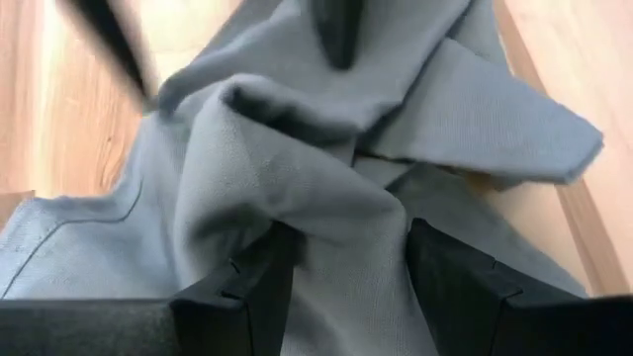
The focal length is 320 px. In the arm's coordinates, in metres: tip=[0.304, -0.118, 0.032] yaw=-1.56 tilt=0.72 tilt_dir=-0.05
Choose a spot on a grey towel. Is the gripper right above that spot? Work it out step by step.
Grey towel: pixel (278, 157)
Spot straight below the gripper: (348, 236)
Error right in the image ≈ -0.023 m
Error up in the image ≈ 0.019 m
Image right, in the arm's axes = (cos(yaw), sin(yaw)) = (cos(-1.56), sin(-1.56)) = (0.011, -1.000)
Image up, in the arm's axes = (-sin(yaw), cos(yaw)) = (1.000, 0.011)
Move = error right × image right + error up × image up = -0.023 × (0.011, -1.000) + 0.019 × (1.000, 0.011) = (0.019, 0.023) m
Goal = tip + move = (0.304, -0.118) + (0.019, 0.023) = (0.323, -0.095) m
Length of the move = √(0.019² + 0.023²) = 0.030 m
Lined up (within 0.02 m)? 0.030 ≥ 0.02, so no
